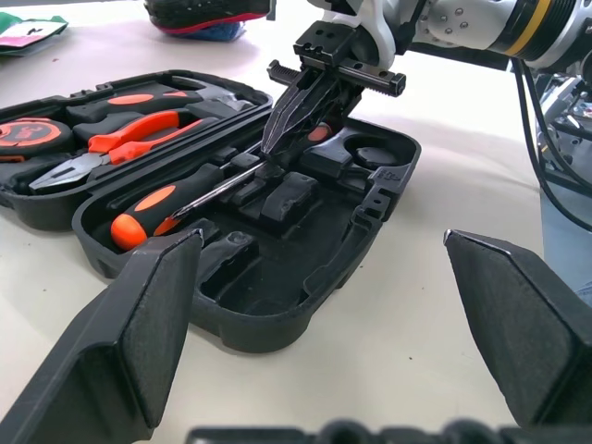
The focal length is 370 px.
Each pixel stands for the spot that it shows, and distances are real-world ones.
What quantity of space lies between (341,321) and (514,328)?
11.7 centimetres

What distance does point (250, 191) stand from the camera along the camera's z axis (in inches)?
9.24

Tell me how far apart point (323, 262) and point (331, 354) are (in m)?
0.052

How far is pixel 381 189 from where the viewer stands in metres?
0.236

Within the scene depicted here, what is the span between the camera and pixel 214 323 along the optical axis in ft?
0.498

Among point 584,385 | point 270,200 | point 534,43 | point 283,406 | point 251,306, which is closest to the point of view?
point 584,385

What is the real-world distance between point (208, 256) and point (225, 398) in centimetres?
6.4

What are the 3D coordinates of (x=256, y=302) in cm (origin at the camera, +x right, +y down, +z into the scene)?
(-1.8, 3.7, 17.3)

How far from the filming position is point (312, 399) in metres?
0.149

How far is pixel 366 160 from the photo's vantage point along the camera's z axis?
0.290 metres

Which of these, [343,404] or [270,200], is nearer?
[343,404]

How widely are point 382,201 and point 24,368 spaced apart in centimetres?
19.6

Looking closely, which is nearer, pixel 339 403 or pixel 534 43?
pixel 339 403

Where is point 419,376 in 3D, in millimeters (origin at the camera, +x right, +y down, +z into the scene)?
(56, 68, 162)

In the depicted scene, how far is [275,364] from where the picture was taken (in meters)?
0.160

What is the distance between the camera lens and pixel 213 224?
21.0cm

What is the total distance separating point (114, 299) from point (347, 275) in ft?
0.466

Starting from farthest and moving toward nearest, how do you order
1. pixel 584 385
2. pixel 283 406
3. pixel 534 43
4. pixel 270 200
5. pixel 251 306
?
1. pixel 534 43
2. pixel 270 200
3. pixel 251 306
4. pixel 283 406
5. pixel 584 385

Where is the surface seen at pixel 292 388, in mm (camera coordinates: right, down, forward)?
(-1, 69, 152)

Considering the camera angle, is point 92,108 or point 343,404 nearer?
point 343,404

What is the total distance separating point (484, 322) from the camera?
0.272ft

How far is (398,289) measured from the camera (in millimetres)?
205

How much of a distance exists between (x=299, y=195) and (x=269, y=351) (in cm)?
10.4
